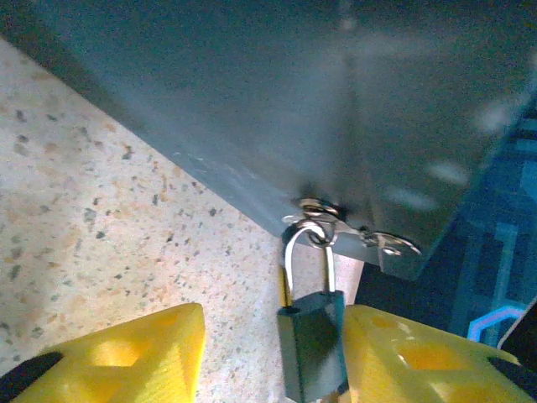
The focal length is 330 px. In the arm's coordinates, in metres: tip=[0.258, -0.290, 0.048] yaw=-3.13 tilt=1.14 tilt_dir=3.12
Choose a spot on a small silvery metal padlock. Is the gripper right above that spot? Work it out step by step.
Small silvery metal padlock: at (310, 321)
Spot straight below the gripper: (272, 321)
Offset right in the picture ~ 0.002 m
Offset up in the picture ~ 0.002 m
Picture right, in the arm's axes = (cos(yaw), sin(yaw)) = (cos(-3.13), sin(-3.13)) = (-1.000, -0.012)
Picture up, in the arm's axes = (-sin(yaw), cos(yaw)) = (0.012, -1.000)
Move = offset right * picture right + offset up * picture up = 0.002 * (-1.000, -0.012) + 0.002 * (0.012, -1.000) = (-0.002, -0.002) m
New position = tip + move = (0.258, -0.290) + (-0.002, -0.002) = (0.256, -0.292) m
Distance to move = sqrt((-0.002)**2 + (-0.002)**2) = 0.003 m
Lined up (within 0.02 m)? 0.003 < 0.02, so yes
